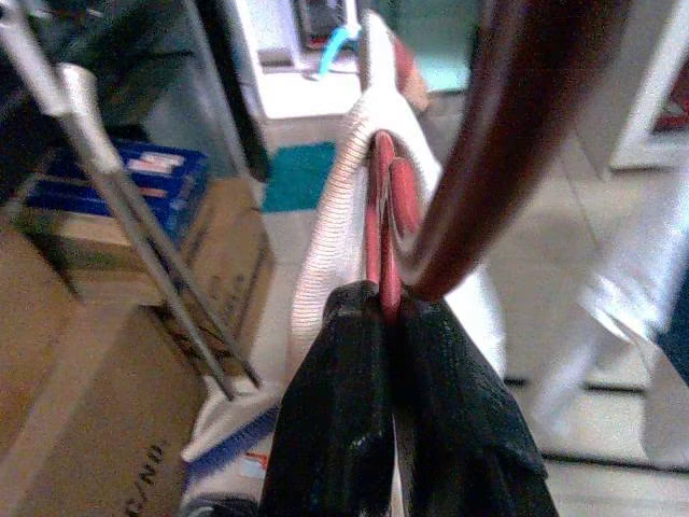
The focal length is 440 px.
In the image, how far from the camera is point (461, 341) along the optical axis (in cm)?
6.9

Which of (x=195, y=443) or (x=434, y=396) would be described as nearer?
(x=434, y=396)

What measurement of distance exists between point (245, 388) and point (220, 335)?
13.5 cm

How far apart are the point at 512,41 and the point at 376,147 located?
0.184 ft

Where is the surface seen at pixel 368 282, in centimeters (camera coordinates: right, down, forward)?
(0.5, 0.5, 8.9)

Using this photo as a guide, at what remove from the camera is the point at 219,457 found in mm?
826

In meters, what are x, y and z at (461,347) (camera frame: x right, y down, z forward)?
(0.018, 0.014, 0.068)

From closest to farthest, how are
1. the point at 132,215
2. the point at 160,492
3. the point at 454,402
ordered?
the point at 454,402 → the point at 132,215 → the point at 160,492

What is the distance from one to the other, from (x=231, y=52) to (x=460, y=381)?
126.0 centimetres

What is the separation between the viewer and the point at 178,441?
804 mm

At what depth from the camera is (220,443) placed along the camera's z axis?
2.673 ft

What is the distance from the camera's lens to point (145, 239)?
612mm

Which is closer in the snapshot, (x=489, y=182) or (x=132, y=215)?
(x=489, y=182)

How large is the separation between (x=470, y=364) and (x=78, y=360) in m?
0.715

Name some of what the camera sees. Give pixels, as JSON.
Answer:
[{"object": "red hanger", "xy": [379, 205]}]

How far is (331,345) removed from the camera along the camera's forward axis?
0.223 ft

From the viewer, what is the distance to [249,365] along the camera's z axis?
2.739 ft

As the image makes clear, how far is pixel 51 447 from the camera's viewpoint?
549 millimetres
